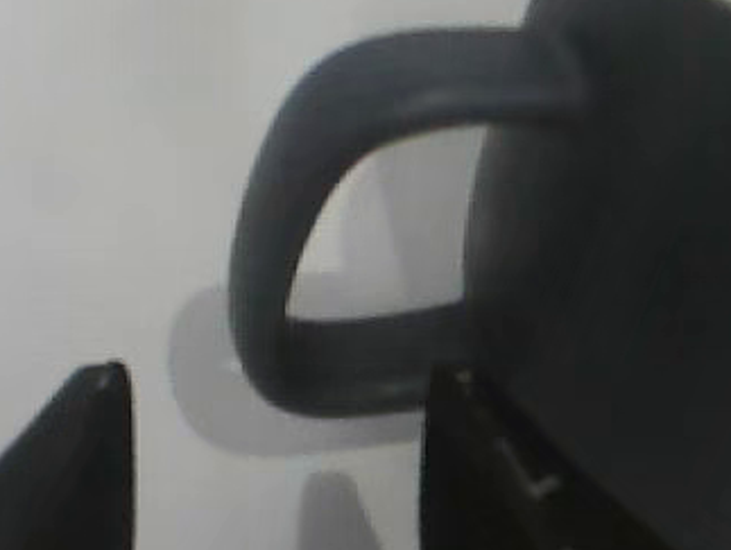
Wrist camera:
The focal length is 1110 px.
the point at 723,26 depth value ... 4 in
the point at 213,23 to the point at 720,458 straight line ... 6 in
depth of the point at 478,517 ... 4 in
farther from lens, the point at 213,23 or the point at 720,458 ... The point at 213,23
